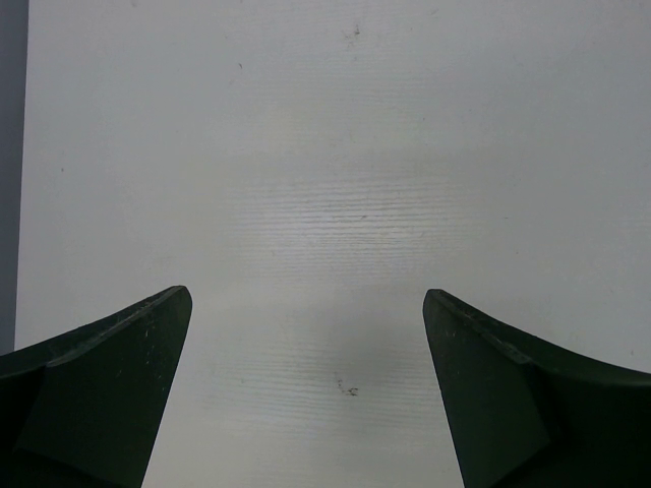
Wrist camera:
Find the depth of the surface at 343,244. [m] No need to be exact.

Roughly 0.30 meters from the viewpoint.

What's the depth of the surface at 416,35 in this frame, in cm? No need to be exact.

Approximately 30 centimeters.

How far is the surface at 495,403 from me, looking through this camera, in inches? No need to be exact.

I'd say 4 inches.

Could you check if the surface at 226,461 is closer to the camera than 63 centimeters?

Yes

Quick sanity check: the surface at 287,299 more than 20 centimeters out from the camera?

Yes

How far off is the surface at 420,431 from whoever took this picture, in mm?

It's about 284 millimeters away.

